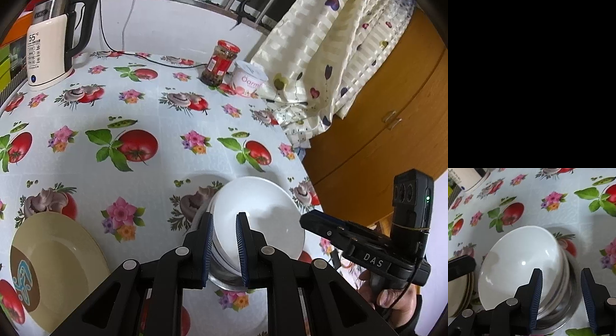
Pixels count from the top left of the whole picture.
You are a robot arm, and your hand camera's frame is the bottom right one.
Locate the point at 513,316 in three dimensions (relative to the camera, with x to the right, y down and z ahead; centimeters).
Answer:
(-1.2, 3.6, 7.9)

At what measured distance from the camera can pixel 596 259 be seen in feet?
0.668

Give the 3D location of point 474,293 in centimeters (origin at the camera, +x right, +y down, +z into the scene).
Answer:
(-12.4, 9.1, 29.9)

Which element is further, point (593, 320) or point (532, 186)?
point (532, 186)

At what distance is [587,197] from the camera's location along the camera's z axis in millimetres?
259

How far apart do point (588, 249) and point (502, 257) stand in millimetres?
126

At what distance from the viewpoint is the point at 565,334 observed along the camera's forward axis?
182 millimetres

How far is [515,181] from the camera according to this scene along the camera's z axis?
1.353 feet

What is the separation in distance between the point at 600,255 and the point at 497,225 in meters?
0.249

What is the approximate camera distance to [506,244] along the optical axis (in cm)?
19.5

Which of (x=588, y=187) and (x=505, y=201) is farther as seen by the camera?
(x=505, y=201)

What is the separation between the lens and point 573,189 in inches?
11.22

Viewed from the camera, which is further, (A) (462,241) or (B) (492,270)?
(A) (462,241)

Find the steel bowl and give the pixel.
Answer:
[560,302]

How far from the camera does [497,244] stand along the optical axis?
0.196m

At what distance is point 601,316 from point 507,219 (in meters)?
0.311

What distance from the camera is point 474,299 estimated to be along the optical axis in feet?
0.962

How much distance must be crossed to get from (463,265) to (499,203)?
0.932 feet
